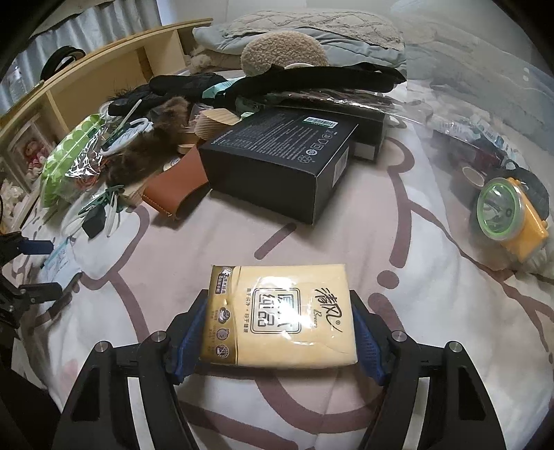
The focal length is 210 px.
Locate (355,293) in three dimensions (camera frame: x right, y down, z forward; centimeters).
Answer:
(3.8, 2.8, 10.1)

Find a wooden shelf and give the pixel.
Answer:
[103,76]

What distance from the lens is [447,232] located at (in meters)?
0.131

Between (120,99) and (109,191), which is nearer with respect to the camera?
(109,191)

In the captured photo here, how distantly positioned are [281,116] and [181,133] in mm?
125

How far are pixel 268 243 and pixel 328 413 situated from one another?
0.108m

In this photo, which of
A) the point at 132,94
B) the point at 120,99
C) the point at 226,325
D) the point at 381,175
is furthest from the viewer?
the point at 132,94

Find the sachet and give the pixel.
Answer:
(61, 259)

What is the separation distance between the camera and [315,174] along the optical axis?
0.114 metres

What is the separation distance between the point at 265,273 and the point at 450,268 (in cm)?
12.5

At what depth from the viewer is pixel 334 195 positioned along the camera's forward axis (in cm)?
16.1

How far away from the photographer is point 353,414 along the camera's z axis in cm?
7.3

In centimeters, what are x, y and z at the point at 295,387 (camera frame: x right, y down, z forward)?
(0.8, 7.3, 8.7)

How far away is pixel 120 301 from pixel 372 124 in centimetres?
25.5

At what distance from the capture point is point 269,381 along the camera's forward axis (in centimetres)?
9.0

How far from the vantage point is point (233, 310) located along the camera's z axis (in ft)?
0.303

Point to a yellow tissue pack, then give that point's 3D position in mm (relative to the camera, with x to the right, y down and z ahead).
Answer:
(280, 318), at (1, 35, 89)

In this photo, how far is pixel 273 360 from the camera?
0.079m

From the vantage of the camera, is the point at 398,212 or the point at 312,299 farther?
the point at 398,212

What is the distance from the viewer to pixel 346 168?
6.76 inches
